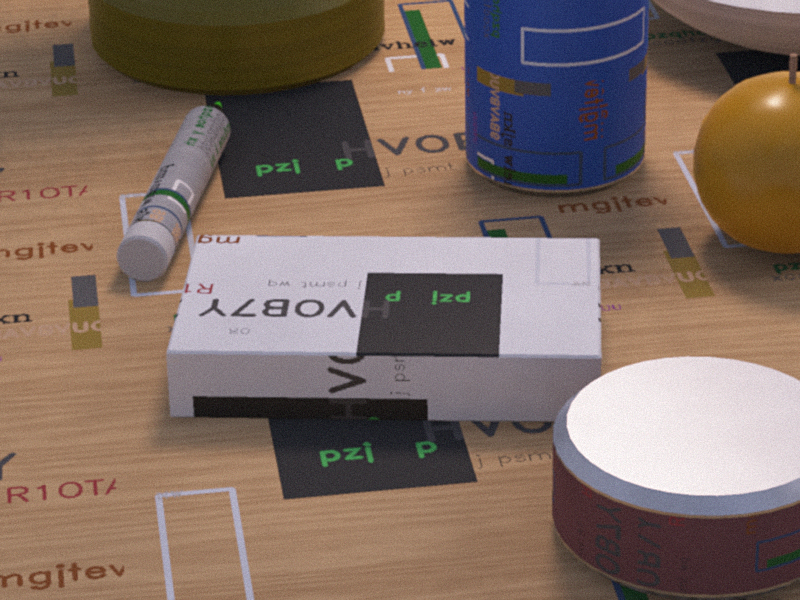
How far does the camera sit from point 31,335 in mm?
920

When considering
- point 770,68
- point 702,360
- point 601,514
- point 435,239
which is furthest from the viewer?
point 770,68

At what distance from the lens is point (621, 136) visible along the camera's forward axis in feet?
3.271

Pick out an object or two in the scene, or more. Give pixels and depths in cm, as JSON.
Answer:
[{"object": "box", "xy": [385, 328], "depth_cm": 87.0}]

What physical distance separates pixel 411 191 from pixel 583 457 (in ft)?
0.817

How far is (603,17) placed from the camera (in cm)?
96.9

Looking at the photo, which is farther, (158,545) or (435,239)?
(435,239)

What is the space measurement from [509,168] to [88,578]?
0.273 metres

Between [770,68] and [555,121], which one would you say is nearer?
[555,121]

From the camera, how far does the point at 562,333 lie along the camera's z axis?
0.865 m

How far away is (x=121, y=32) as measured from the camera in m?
1.091

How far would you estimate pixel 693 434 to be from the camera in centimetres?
78.9

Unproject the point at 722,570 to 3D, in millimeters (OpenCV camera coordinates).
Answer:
(89, 75, 768)

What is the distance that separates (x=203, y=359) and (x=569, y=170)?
19.2cm

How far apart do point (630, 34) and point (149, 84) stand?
0.214 meters

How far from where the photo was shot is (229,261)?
0.912 metres

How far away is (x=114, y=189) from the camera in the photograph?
40.00 inches

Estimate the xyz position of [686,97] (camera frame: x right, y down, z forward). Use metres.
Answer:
(0.111, -0.078, 1.078)
